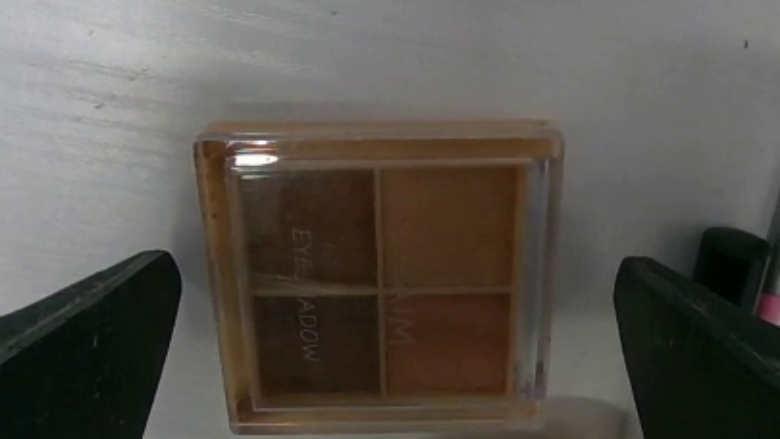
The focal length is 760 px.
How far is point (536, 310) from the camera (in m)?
0.156
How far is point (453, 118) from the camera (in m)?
0.142
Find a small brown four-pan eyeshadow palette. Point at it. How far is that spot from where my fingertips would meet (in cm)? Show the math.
Where the fingertips would meet: pixel (395, 269), depth ≈ 14.9 cm
Small brown four-pan eyeshadow palette: pixel (382, 249), depth ≈ 14.6 cm
Ahead = object depth − fingertip depth = 14.6 − 14.9 = -0.3 cm
Right of the fingertips ≈ -0.3 cm
Down from the fingertips ≈ -0.4 cm
Total distance = √(ahead² + right² + down²) = √((-0.3)² + (-0.3)² + (-0.4)²) = 0.6 cm
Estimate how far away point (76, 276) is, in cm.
15.3
